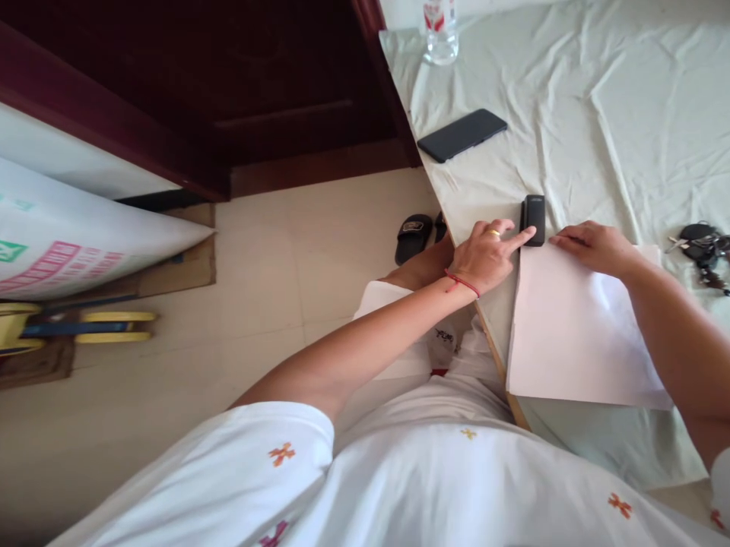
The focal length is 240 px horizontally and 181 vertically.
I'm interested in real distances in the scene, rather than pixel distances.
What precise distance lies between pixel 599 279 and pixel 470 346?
0.991 feet

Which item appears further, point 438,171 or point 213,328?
point 213,328

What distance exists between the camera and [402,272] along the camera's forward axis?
1.882 feet

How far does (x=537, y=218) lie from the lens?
293mm

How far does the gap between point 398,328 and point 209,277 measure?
125.2 cm

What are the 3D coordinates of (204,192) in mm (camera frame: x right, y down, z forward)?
(-652, -465, 1378)

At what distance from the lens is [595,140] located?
1.058ft

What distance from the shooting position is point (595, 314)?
254mm

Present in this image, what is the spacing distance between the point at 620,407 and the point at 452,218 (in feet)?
1.440

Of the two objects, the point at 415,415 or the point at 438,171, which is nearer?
the point at 415,415

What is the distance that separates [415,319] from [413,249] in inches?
26.02

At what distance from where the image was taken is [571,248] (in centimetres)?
25.8

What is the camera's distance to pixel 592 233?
0.757ft

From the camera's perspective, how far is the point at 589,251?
0.233m

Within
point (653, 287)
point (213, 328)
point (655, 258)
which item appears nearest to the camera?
point (653, 287)

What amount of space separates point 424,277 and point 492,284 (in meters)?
0.259

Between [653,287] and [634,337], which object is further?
[634,337]

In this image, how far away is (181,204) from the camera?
1.473m

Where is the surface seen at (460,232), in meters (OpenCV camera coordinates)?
(0.150, -0.091, 0.371)

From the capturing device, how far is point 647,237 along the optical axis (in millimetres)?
251

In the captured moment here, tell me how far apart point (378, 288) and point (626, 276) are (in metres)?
0.418

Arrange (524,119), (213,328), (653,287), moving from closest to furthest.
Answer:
(653,287), (524,119), (213,328)

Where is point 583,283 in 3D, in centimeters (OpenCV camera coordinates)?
(30.8, 1.9, 26.4)
